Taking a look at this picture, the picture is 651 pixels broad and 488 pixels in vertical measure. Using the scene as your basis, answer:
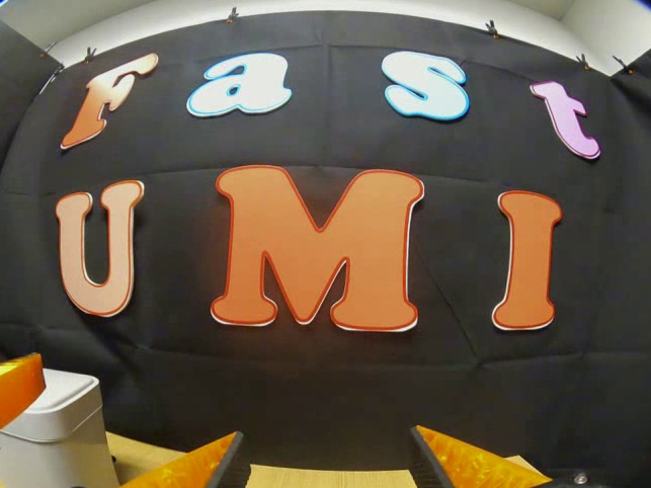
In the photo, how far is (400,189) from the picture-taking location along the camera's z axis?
2.186 feet

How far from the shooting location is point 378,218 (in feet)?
2.146

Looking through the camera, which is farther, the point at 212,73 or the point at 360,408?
the point at 212,73

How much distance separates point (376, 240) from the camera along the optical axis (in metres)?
0.647

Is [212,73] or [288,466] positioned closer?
[288,466]

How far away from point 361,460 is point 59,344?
867 millimetres

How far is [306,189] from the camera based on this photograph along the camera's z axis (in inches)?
25.82

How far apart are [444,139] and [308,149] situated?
1.040 feet

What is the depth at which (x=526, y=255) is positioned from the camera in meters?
0.660

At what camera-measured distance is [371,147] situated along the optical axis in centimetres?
68.8

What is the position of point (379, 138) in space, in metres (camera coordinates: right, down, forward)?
(0.119, -0.271, 0.692)

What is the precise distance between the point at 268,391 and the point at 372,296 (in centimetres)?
31.3

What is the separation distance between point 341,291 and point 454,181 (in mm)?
371

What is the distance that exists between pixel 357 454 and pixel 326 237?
0.557 m

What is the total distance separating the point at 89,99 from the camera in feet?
2.395

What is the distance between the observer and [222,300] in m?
0.617

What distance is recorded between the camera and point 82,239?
66.2 centimetres

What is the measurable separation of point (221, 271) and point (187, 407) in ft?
1.207

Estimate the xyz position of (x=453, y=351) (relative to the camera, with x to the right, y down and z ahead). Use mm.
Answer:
(278, 254, 631)

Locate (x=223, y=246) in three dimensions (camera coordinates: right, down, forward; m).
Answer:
(-0.208, 0.002, 0.649)
